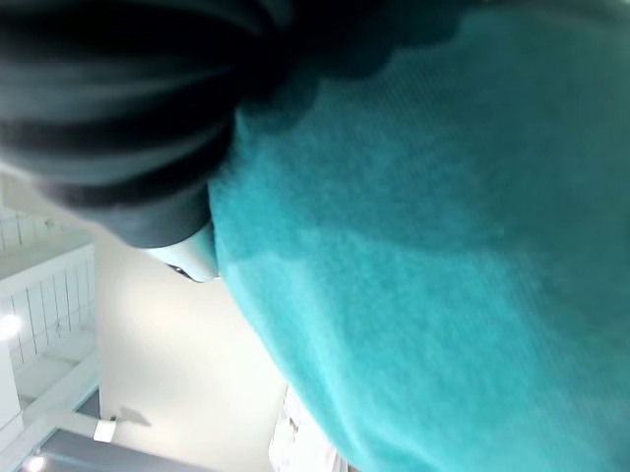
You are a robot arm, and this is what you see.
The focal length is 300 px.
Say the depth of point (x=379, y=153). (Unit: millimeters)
76
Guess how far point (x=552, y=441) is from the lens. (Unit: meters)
0.085
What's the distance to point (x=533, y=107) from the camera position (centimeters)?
7.1
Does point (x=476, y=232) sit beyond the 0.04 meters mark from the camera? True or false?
true
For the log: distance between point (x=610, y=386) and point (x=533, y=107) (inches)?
2.7
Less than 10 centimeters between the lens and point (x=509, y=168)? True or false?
true
